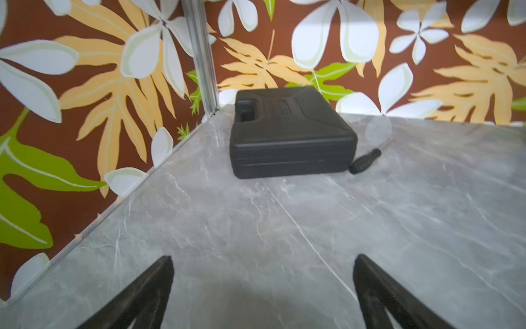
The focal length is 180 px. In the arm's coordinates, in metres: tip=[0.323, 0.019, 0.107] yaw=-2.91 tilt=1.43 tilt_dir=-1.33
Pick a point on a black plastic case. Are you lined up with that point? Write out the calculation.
Black plastic case: at (291, 136)
Going straight down, the gripper lands: below the image
Offset right in the image ≈ 0.040 m
Offset up in the image ≈ 0.184 m
Image right, in the arm's axes = (cos(yaw), sin(yaw)) = (cos(-2.91), sin(-2.91)) = (-0.973, -0.230)
Image up, in the arm's axes = (-sin(yaw), cos(yaw)) = (0.230, -0.973)
Move = offset right × image right + offset up × image up = 0.040 × (-0.973, -0.230) + 0.184 × (0.230, -0.973) = (0.003, -0.188) m
New position = tip + move = (0.323, 0.019) + (0.003, -0.188) = (0.326, -0.169) m
Distance to move = √(0.003² + (-0.188)²) = 0.188 m
Lined up (within 0.02 m)? 0.188 ≥ 0.02, so no
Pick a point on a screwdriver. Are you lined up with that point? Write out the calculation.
Screwdriver: at (364, 161)
Going straight down, the gripper lands: below the image
Offset right in the image ≈ 0.160 m
Offset up in the image ≈ 0.190 m
Image right, in the arm's axes = (cos(yaw), sin(yaw)) = (cos(-2.91), sin(-2.91)) = (-0.973, -0.230)
Image up, in the arm's axes = (-sin(yaw), cos(yaw)) = (0.230, -0.973)
Move = offset right × image right + offset up × image up = 0.160 × (-0.973, -0.230) + 0.190 × (0.230, -0.973) = (-0.112, -0.222) m
New position = tip + move = (0.323, 0.019) + (-0.112, -0.222) = (0.211, -0.203) m
Distance to move = √((-0.112)² + (-0.222)²) = 0.249 m
Lined up (within 0.02 m)? 0.249 ≥ 0.02, so no
